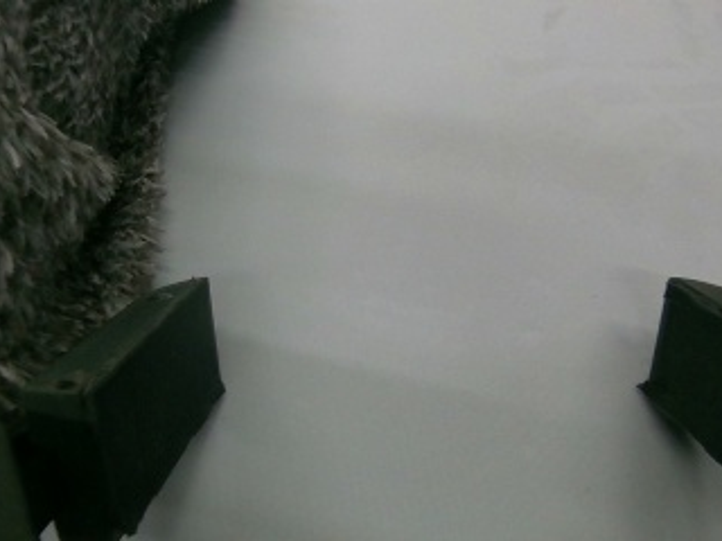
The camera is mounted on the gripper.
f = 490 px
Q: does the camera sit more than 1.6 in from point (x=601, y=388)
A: Yes.
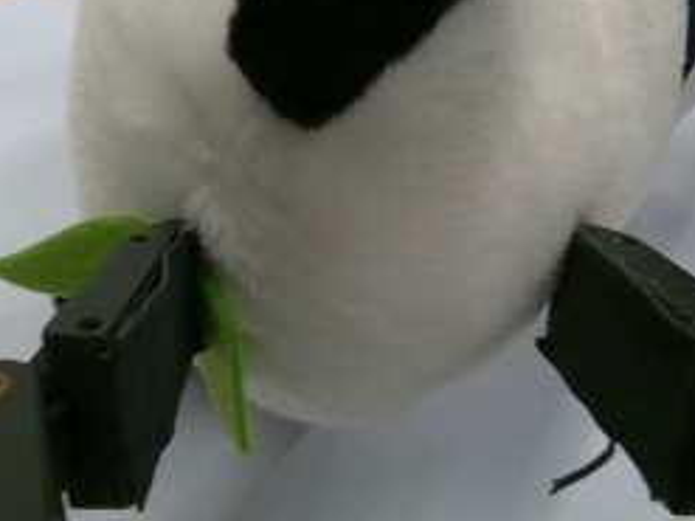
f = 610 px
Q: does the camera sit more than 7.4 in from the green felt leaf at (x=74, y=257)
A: No.
